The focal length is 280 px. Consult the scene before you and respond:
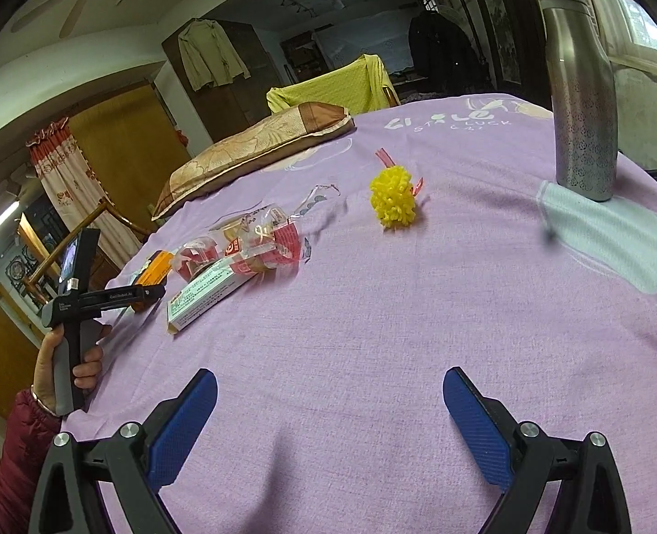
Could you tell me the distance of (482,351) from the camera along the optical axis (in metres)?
0.13

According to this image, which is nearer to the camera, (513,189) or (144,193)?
(513,189)

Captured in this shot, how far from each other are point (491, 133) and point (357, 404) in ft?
1.44

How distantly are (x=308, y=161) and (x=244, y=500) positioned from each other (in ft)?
1.81

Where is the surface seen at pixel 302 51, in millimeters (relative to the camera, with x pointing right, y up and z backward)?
(-475, 4000, -4064)

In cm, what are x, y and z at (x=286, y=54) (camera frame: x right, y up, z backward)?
(-79.1, 400.6, -412.1)

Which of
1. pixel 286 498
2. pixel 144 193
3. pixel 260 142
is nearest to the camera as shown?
pixel 286 498

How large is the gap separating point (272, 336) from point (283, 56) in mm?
5636

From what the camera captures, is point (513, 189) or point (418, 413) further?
point (513, 189)

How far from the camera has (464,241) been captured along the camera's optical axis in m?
0.20

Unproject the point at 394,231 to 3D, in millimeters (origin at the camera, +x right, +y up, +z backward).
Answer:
(58, 32, -243)

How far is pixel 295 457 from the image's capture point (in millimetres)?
120

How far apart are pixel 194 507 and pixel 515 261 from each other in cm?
25.9

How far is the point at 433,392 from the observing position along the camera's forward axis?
12.3 centimetres

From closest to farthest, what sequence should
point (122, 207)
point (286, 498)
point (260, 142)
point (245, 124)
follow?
point (286, 498) → point (260, 142) → point (122, 207) → point (245, 124)

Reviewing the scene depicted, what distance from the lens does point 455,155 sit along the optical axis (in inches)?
12.67

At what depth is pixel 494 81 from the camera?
1.58 meters

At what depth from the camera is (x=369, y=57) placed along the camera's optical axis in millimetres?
1037

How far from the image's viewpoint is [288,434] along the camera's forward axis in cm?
13.3

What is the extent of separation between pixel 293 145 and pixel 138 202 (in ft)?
6.15

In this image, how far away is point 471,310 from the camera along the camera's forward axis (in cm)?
15.1

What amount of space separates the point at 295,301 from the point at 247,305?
0.05 m

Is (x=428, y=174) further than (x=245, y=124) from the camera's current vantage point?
No
